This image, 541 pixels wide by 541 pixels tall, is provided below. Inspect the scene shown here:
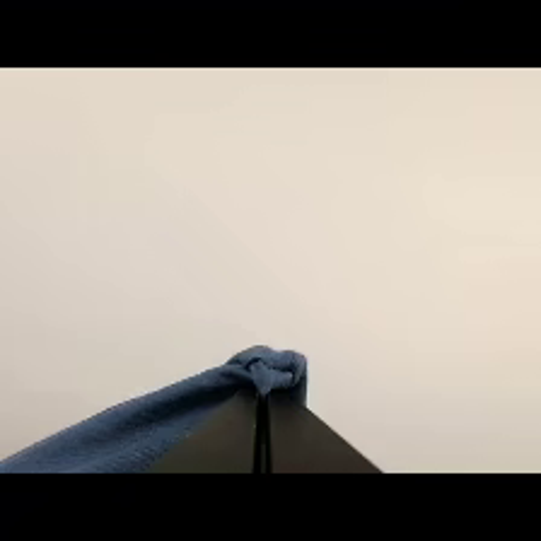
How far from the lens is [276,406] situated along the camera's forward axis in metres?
0.140

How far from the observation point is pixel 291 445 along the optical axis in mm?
117

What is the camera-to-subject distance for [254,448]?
0.121 m

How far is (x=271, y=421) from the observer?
0.131 meters
